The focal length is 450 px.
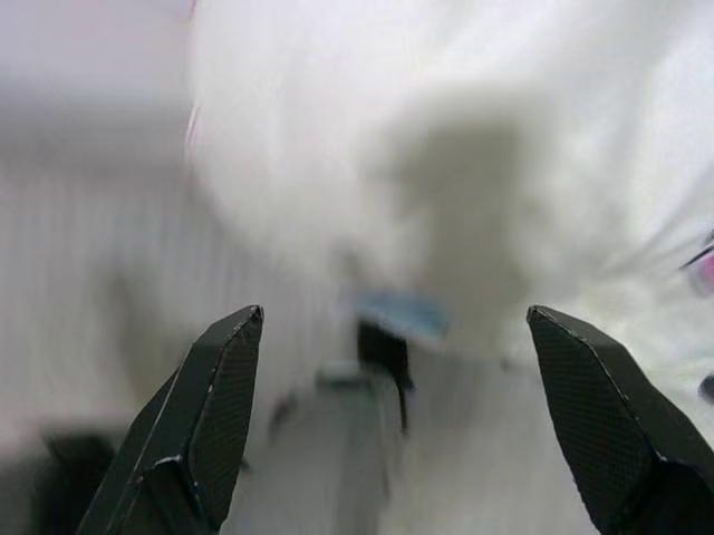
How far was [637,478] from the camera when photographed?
7.0cm

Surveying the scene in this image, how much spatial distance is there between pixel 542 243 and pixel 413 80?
0.326 ft

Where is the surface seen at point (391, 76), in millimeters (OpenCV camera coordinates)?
(13, -73, 177)

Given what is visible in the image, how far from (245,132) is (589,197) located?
15.6 centimetres

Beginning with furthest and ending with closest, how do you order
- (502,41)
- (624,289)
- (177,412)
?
(624,289), (502,41), (177,412)

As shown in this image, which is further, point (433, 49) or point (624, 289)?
point (624, 289)

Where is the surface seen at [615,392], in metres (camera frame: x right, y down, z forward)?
(0.044, 0.022, 0.076)

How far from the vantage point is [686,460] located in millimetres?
64

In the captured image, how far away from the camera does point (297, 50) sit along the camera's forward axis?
0.602ft

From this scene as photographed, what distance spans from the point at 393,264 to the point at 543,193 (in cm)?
8.2

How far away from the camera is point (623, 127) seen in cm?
17.7

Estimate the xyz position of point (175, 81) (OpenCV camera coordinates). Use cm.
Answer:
(-9.2, -9.1, 22.7)

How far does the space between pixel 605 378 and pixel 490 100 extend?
0.419 ft

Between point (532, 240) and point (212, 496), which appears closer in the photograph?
point (212, 496)

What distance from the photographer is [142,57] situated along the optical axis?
0.727ft

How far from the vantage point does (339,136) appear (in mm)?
193

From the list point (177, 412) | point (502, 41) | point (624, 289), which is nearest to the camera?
point (177, 412)

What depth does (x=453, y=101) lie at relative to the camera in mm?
177

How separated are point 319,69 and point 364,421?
0.581 ft

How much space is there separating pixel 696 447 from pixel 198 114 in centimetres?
23.5

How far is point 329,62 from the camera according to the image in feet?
0.593

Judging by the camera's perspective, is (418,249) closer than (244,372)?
No

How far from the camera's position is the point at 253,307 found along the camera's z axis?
0.108 m
